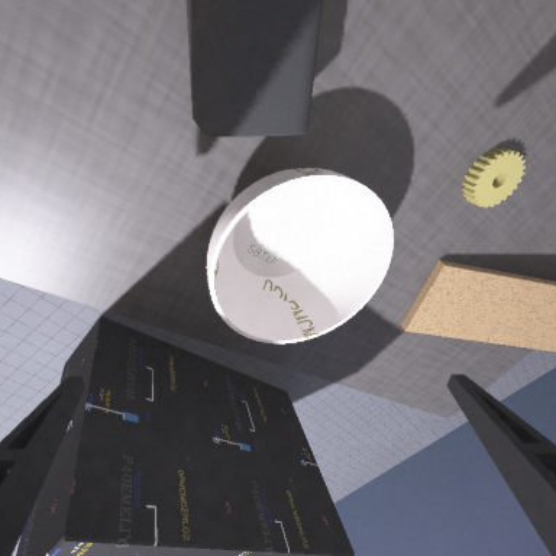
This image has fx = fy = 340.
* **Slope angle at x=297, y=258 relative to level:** 0 deg
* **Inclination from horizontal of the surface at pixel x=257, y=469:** 90 deg
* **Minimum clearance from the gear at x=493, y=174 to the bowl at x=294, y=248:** 2.8 inches
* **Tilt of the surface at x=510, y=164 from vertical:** 90 deg
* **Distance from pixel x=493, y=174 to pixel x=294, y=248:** 4.4 inches
